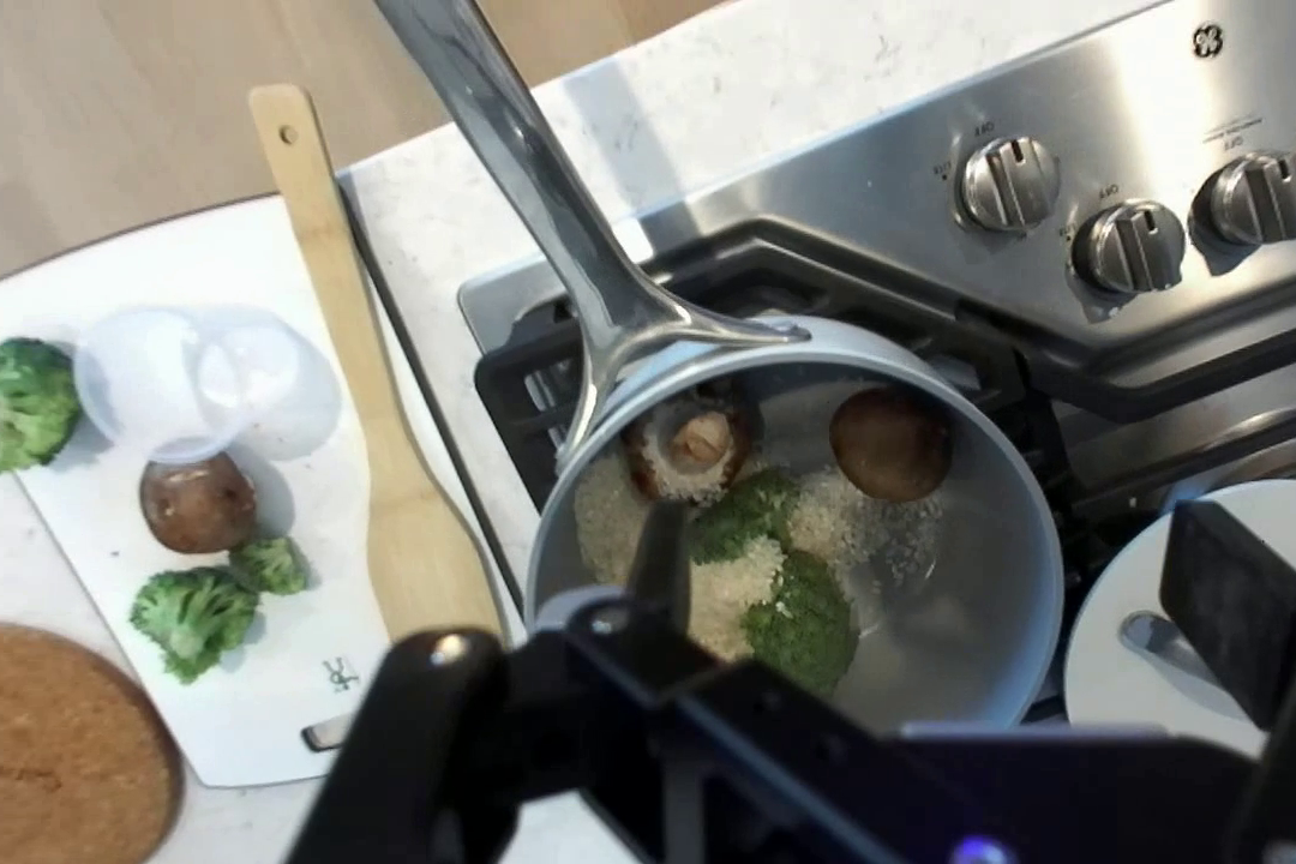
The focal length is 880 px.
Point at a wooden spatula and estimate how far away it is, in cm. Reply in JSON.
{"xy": [346, 349], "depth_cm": 43.4}
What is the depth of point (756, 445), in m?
0.41
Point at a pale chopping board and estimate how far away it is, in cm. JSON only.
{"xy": [327, 517], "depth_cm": 46.5}
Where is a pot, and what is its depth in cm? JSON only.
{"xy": [975, 600], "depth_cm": 40.6}
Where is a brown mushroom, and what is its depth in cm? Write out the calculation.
Location: (202, 504)
Endpoints: (193, 464), (205, 553)
Size in pixels = √((205 − 193)² + (553 − 464)²) = 90 px
Physical size ≈ 4.3 cm
Depth = focal length × physical size ÷ size in pixels = 880 × 4.3 ÷ 90 = 42.0 cm
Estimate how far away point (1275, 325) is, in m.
0.45
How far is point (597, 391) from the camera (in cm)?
30.7
